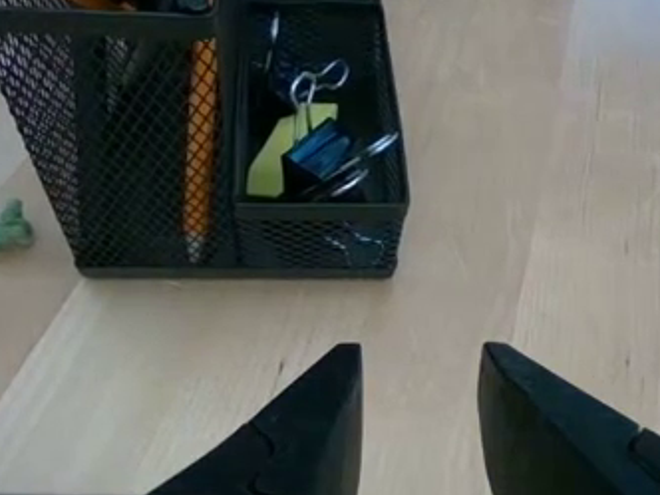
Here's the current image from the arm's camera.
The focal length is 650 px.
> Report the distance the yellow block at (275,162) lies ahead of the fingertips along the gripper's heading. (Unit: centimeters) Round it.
about 12 centimetres
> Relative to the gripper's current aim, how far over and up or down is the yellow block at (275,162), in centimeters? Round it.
3 centimetres left, 1 centimetre up
